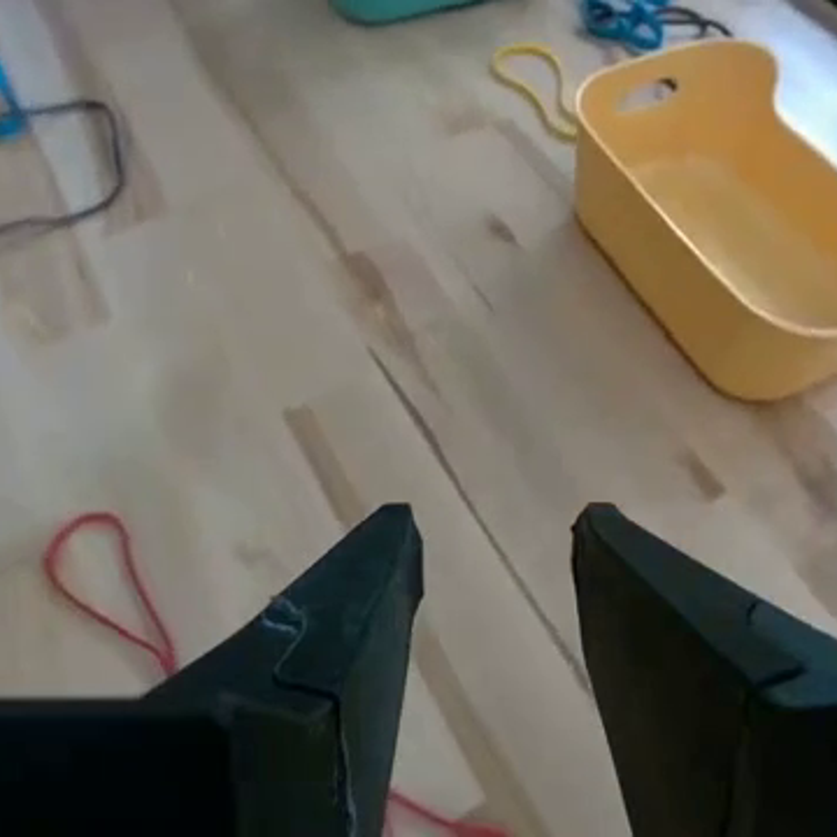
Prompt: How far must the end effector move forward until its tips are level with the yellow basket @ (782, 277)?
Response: 23.6 centimeters

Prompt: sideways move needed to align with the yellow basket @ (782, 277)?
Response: Right by 14.1 centimeters

